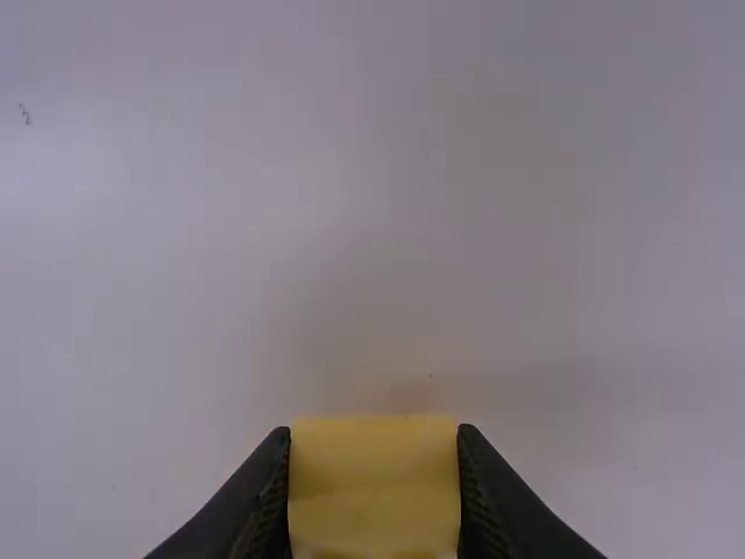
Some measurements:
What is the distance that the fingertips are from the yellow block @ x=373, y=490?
approximately 0.5 in

